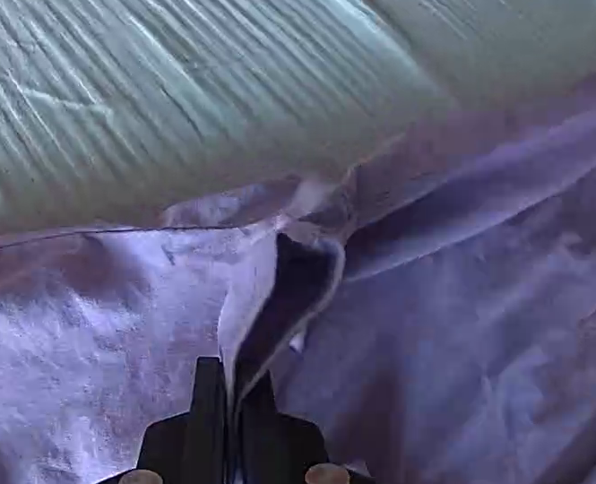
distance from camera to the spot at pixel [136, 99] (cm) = 23.7
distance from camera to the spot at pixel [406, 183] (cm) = 19.6
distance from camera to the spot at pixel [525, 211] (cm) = 24.7
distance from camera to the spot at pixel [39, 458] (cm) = 14.9
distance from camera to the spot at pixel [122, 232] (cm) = 18.1
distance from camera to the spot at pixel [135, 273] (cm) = 17.6
